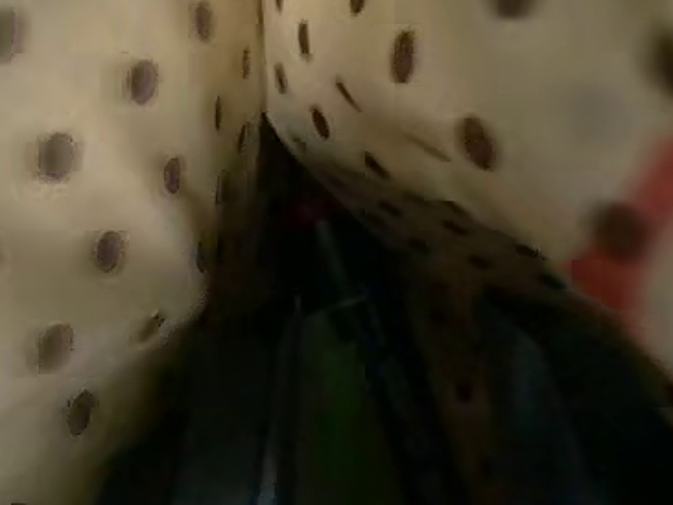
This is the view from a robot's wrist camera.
- real distance the surface at (188, 102) to the surface at (598, 393) (mm): 49
- real distance the surface at (598, 364) to the surface at (417, 78) (mm): 34
- real distance the surface at (98, 152) to the surface at (520, 399) (mm): 50
- viewer distance to the surface at (598, 393) (mm): 70
- the surface at (520, 399) camera range (mm): 79
